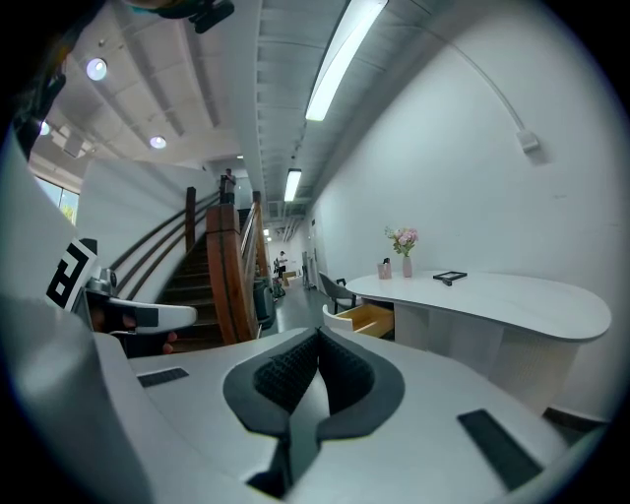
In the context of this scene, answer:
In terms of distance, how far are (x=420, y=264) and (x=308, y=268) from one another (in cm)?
368.8

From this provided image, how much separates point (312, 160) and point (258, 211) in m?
1.380

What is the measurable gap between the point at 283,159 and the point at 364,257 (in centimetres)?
207.6

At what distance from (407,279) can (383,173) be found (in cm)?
100.4

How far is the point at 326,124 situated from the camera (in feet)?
5.359

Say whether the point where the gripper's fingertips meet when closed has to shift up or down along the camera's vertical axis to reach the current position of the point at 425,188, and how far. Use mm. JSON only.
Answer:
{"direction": "up", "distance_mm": 508}

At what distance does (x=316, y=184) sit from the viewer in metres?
3.192

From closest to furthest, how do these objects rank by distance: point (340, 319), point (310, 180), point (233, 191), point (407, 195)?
point (340, 319), point (407, 195), point (310, 180), point (233, 191)

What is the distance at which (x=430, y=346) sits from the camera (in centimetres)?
87.2

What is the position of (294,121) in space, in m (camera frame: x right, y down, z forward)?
(-0.311, -1.667, 1.511)

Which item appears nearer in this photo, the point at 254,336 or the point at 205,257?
the point at 254,336

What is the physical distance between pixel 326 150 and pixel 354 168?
885mm

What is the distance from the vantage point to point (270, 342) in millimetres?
82

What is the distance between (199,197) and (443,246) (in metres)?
4.471

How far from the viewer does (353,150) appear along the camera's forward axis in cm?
163.0

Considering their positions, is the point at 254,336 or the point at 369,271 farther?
the point at 369,271

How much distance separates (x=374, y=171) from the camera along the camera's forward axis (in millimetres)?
1362

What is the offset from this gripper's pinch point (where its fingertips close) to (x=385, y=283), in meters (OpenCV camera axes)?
(0.381, 0.121, 0.692)

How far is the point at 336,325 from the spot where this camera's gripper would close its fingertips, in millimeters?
580

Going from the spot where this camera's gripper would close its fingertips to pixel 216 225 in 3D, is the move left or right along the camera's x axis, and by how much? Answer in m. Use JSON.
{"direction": "left", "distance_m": 0.551}

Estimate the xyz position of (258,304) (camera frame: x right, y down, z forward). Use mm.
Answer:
(-876, 737, 1993)

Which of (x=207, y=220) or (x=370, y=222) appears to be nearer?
(x=207, y=220)

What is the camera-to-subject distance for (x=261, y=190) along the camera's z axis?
2821 mm

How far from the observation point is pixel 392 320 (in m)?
0.682

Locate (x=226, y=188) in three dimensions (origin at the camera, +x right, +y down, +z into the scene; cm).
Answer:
(-326.3, -229.0, 453.1)

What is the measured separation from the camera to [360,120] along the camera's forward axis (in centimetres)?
137.7

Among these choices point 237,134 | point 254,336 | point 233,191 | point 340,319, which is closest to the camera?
point 340,319
